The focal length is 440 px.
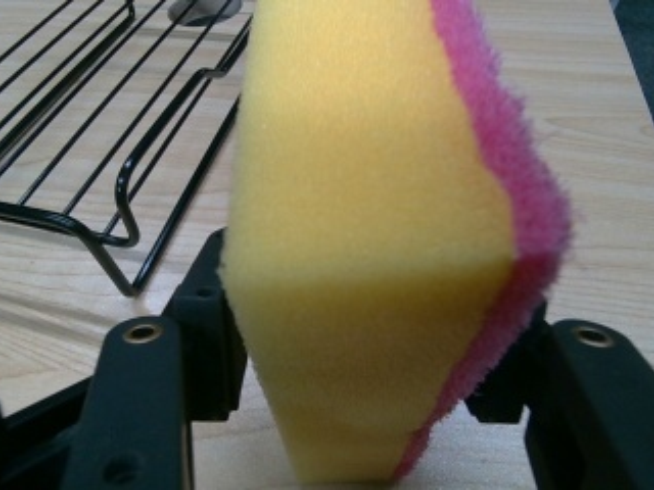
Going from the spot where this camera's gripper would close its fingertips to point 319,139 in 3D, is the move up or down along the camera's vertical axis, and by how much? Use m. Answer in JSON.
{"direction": "up", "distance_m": 0.019}

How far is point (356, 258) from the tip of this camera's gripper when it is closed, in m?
0.075

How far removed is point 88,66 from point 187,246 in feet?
0.520

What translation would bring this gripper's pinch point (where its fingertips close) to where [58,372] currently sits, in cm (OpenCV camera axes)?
(-9.3, 3.4, 3.0)

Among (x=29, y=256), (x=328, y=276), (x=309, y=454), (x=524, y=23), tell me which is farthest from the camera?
(x=524, y=23)

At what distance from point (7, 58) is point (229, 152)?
17.9 cm

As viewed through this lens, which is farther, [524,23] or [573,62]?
[524,23]

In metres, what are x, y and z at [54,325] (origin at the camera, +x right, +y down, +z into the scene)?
(-0.098, 0.029, 0.152)

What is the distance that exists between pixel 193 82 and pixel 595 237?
15.6cm

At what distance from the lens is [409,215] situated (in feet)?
0.129

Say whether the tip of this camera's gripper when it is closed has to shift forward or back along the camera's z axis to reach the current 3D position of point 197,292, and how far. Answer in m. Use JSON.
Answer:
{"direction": "back", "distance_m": 0.034}

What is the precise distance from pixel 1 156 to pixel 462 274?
0.247 metres

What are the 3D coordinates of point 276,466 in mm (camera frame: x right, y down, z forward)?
(-14, 63, 126)

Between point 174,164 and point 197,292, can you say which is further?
point 174,164

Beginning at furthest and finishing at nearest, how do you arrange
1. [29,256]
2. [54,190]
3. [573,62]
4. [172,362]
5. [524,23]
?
[524,23] > [573,62] > [54,190] > [29,256] > [172,362]

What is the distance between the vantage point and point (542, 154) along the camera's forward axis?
0.199 metres

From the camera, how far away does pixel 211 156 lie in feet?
0.658

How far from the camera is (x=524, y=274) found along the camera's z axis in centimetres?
3.7

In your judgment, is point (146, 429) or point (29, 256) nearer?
point (146, 429)

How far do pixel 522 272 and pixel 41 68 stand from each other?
30.8 centimetres

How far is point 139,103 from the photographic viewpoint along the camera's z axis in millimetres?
231

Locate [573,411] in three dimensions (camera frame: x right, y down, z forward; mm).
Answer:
(33, 23, 62)

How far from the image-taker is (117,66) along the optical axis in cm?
25.2

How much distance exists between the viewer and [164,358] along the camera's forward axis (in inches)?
2.52

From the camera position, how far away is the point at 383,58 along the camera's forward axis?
5.2 centimetres

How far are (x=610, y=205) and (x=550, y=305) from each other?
0.057 m

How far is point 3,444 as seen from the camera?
55 mm
